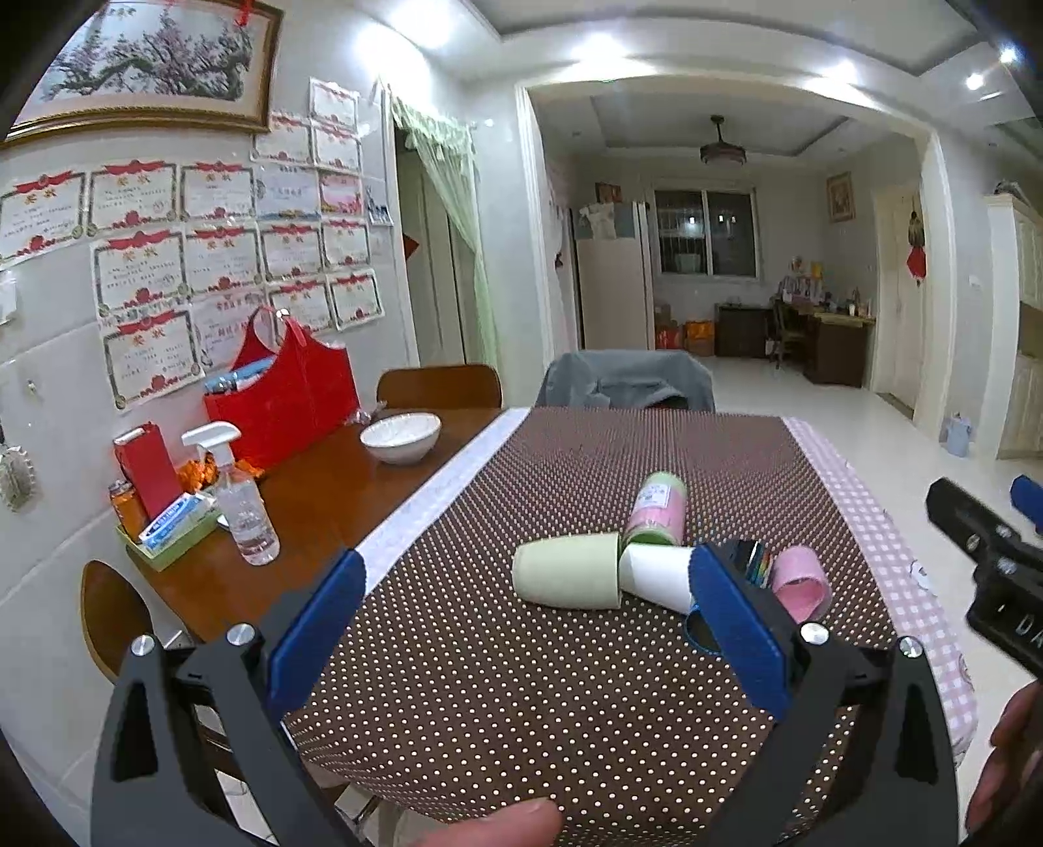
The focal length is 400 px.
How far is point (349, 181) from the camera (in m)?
1.177
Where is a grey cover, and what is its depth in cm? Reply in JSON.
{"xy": [592, 378], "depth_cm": 114.6}
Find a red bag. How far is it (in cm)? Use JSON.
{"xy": [306, 395], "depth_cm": 89.2}
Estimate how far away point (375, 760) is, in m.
0.228
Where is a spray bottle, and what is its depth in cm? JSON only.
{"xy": [236, 492], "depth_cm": 45.2}
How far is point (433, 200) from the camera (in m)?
2.153
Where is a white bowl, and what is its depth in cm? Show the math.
Position in the image: (399, 445)
Edges: (365, 447), (439, 432)
Size in the image = √((439 - 365)² + (447 - 432)²) = 76 px
True size ≈ 14.7 cm
Depth = focal length · true size / size in the image = 400 · 14.7 / 76 = 77.4 cm
